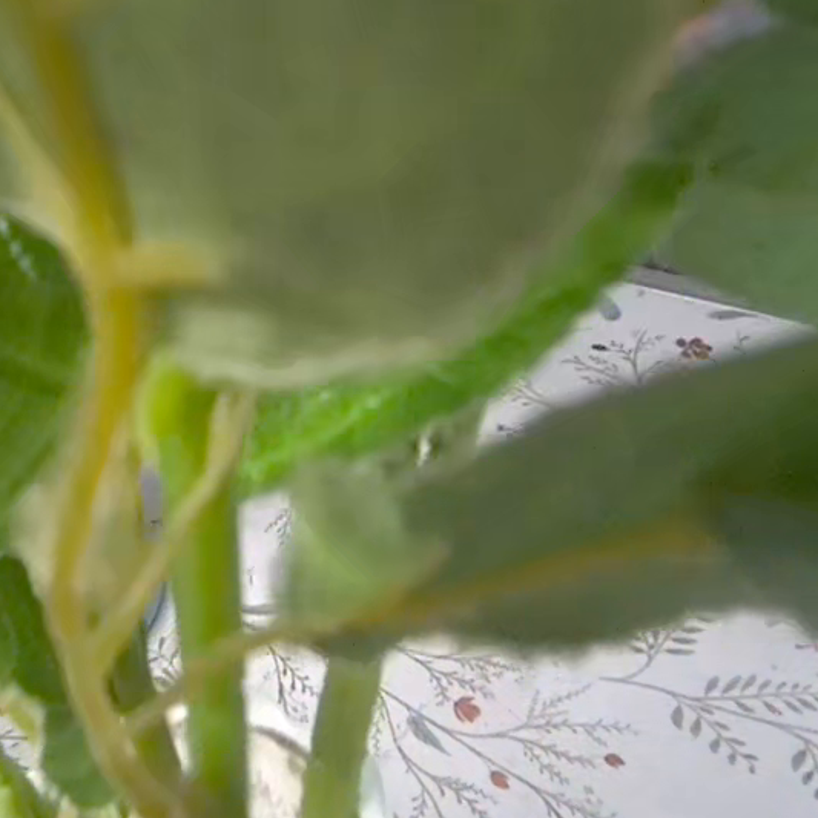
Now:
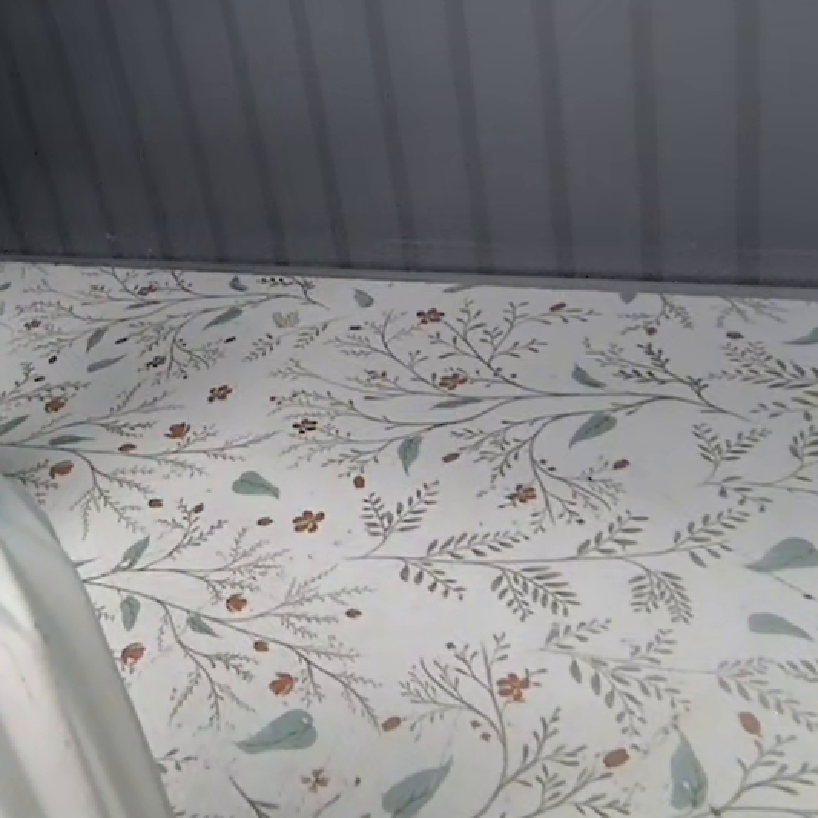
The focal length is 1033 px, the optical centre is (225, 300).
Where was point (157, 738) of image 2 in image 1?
out of view
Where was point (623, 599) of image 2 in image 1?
out of view
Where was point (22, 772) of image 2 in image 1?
out of view
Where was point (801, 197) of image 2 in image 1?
out of view
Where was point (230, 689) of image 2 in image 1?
out of view
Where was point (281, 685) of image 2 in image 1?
out of view
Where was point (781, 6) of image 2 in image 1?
out of view
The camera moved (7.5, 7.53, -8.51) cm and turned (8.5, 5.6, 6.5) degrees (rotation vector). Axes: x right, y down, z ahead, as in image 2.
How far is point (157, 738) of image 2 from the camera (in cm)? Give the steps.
Match in image 1: out of view, so can't triangulate
Depth by eye: about 43.8 cm
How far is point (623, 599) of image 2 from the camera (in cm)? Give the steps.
Match in image 1: out of view, so can't triangulate
Depth by eye: about 44.1 cm
